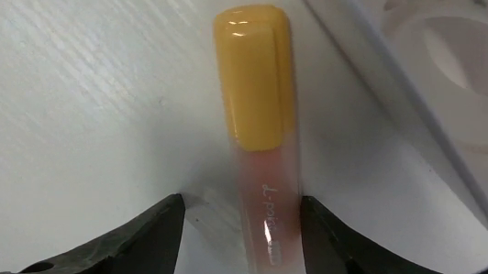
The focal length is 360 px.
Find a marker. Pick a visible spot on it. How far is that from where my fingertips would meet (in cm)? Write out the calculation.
Where the fingertips would meet: pixel (239, 205), depth ≈ 14.9 cm
Marker: pixel (252, 33), depth ≈ 10.8 cm
Ahead = object depth − fingertip depth = 10.8 − 14.9 = -4.1 cm
Right of the fingertips ≈ 0.5 cm
Down from the fingertips ≈ -5.7 cm
Total distance = √(ahead² + right² + down²) = √((-4.1)² + 0.5² + (-5.7)²) = 7.0 cm
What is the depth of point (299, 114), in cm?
13.2
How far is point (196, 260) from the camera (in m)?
0.162
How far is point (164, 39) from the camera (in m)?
0.122
